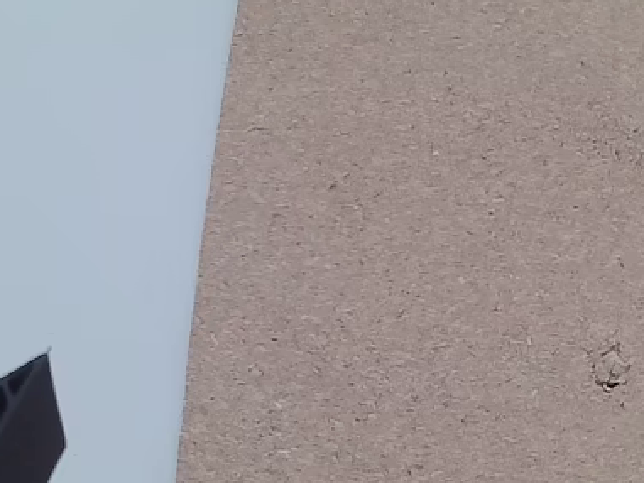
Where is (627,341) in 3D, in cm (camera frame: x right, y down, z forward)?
(8.9, 2.9, 26.0)

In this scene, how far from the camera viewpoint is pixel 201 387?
25.8 centimetres

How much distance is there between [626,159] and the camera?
27.5 centimetres

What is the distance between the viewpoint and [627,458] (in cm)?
25.1

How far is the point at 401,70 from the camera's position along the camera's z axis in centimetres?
28.3

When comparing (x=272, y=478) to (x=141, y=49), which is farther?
(x=141, y=49)

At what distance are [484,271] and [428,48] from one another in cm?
7.3

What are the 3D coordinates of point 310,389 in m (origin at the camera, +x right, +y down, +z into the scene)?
(-0.003, 0.041, 0.257)

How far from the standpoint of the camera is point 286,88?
0.282 meters

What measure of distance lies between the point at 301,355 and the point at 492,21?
4.81 inches

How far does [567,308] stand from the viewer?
26.3 centimetres

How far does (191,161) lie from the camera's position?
0.910ft

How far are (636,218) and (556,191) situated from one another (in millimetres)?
26

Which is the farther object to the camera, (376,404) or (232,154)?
(232,154)

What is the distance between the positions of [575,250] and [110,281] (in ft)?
0.449

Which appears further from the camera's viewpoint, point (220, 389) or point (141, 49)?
point (141, 49)

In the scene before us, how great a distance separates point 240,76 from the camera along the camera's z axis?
283 mm

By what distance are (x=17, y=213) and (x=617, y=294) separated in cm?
18.3

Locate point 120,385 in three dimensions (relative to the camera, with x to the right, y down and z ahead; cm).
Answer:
(-5.8, 4.1, 26.0)

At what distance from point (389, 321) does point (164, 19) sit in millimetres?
122

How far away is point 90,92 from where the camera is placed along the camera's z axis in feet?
0.931
